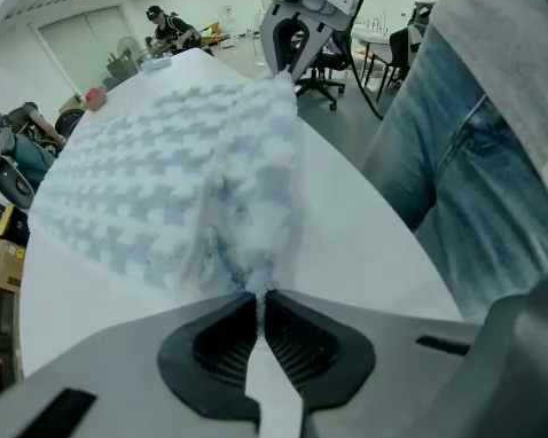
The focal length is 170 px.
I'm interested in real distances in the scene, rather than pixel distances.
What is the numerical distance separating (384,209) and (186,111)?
0.849 feet

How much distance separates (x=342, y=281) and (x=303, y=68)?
0.868 ft

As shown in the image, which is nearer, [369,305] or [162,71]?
[369,305]

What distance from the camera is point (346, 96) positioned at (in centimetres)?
144.1

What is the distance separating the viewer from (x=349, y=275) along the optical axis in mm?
126

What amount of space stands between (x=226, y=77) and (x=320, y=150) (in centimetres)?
29.7

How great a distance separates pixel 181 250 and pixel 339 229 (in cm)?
13.1

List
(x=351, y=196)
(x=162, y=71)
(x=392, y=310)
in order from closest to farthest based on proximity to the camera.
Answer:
(x=392, y=310) < (x=351, y=196) < (x=162, y=71)

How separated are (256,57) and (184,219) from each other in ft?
12.565

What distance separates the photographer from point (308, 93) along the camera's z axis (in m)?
1.469

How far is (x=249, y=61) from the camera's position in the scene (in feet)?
7.919

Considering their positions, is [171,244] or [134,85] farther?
[134,85]

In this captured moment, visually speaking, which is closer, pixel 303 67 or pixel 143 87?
pixel 303 67

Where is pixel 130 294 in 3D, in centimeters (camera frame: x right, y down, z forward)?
(-12.8, 7.2, 12.1)

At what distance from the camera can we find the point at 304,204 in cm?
15.2

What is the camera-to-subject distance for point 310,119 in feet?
4.314

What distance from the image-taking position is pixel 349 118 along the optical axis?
130.2cm

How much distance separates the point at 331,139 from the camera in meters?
1.218

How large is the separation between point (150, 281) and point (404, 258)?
0.733 ft

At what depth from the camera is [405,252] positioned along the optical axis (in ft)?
0.427

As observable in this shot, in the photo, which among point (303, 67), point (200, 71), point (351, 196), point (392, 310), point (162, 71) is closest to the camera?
point (392, 310)

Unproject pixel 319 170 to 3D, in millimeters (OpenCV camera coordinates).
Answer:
(46, -48, 168)

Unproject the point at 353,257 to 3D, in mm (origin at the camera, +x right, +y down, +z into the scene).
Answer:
(63, 31, 131)
